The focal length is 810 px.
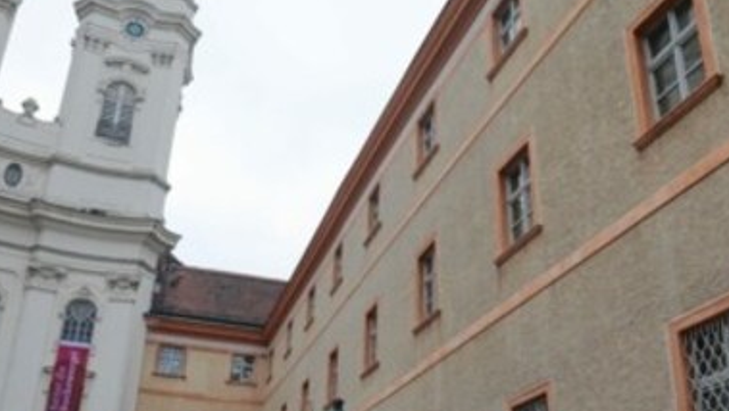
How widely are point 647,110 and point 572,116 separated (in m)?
1.61

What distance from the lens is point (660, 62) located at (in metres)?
8.88

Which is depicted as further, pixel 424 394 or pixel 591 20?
pixel 424 394

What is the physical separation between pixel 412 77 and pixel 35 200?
19.7 metres

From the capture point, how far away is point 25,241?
104 ft

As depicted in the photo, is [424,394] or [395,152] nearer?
[424,394]

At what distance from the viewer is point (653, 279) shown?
26.7 ft

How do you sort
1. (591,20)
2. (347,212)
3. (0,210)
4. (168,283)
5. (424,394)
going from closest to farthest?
(591,20) → (424,394) → (347,212) → (0,210) → (168,283)

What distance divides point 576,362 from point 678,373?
6.66 feet

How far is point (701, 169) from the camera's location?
761 centimetres

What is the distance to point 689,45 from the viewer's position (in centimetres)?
845

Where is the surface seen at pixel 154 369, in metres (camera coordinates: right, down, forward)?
(-8.47, 6.73, 34.16)

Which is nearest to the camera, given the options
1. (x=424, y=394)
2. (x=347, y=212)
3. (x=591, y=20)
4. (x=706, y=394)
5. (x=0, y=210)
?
(x=706, y=394)

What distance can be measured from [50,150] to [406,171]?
20.6 m

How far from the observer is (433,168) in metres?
15.7

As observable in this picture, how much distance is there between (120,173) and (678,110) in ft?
94.8

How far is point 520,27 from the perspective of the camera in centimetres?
1235

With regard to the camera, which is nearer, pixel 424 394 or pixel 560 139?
pixel 560 139

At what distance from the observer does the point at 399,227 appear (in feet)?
57.1

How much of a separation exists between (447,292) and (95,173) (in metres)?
23.2

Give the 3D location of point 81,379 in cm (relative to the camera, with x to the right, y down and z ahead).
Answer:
(-1005, 625, 3024)

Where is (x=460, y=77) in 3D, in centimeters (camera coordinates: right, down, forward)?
(184, -241, 1509)

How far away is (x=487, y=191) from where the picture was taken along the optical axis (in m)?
12.9
